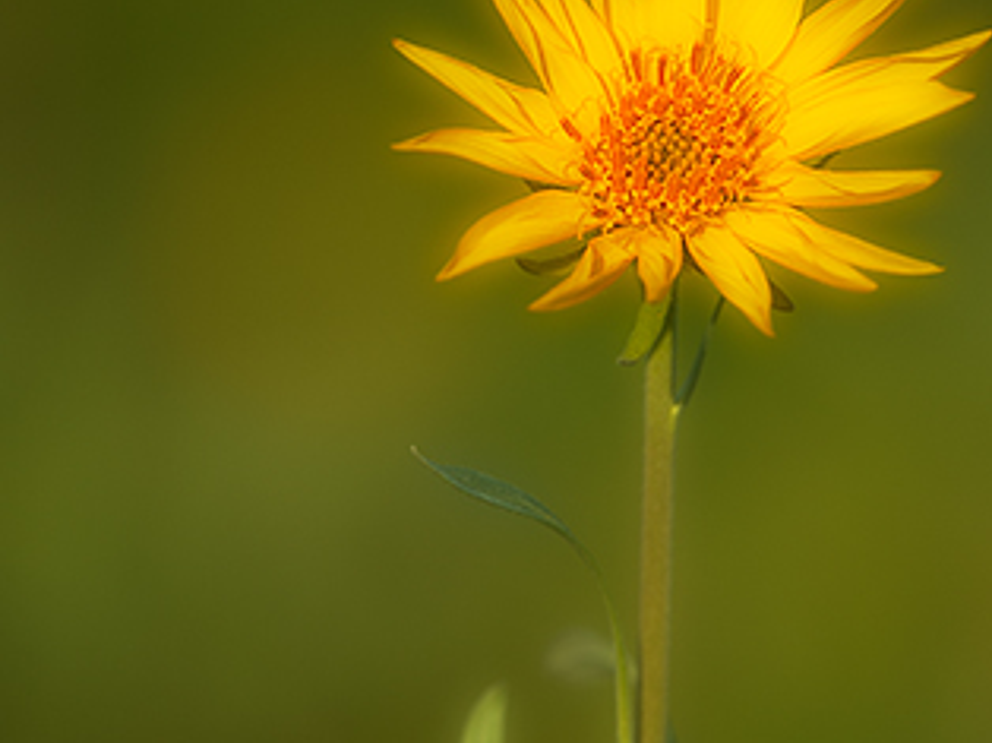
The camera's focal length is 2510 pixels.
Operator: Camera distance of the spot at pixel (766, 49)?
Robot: Approx. 33.0cm.
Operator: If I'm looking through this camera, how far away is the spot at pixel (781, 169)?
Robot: Approx. 32.4cm.
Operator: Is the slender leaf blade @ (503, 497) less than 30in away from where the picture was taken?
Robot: Yes.
